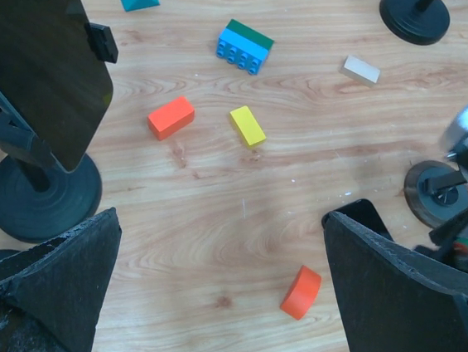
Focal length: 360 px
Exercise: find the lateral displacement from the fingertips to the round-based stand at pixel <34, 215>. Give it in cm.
Left by 19.0 centimetres
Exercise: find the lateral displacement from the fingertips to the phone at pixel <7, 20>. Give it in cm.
Left by 8.6 centimetres
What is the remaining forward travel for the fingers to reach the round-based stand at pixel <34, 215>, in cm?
11.1 centimetres
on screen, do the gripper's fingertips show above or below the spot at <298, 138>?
Below
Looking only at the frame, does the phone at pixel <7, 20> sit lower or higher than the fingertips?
Higher
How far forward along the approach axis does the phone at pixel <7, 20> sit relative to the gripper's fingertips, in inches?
2.3 inches
